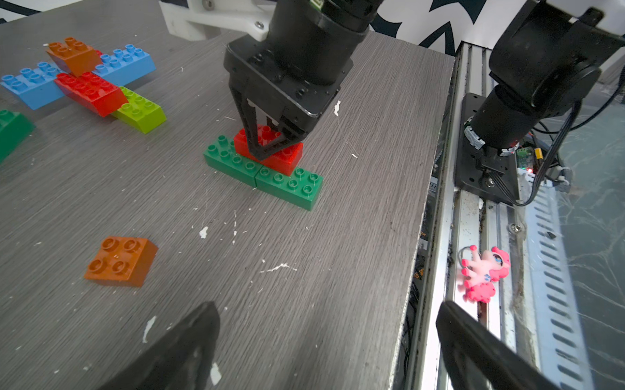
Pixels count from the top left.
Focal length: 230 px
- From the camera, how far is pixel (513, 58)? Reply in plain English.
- Maybe 22.5 cm.
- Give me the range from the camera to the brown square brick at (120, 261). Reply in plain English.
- Estimated at 18.3 cm.
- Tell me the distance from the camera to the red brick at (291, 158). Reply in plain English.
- Estimated at 23.1 cm.
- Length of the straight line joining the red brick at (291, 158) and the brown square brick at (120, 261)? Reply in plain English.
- Roughly 15.7 cm.
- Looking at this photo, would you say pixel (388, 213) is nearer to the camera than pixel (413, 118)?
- Yes
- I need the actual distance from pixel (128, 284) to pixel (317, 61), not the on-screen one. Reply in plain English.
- My estimate is 21.0 cm.
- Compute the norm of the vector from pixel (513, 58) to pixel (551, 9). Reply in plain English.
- They're about 4.3 cm apart.
